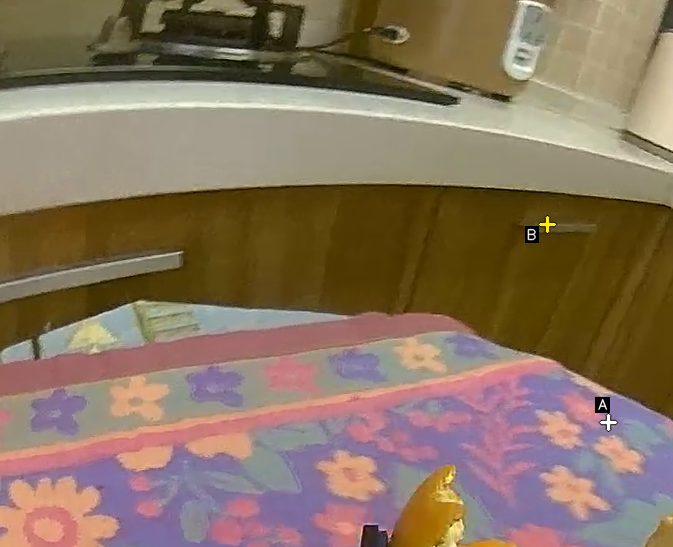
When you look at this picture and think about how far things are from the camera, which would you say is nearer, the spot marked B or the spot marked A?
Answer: the spot marked A
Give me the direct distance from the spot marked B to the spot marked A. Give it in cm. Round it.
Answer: approx. 33 cm
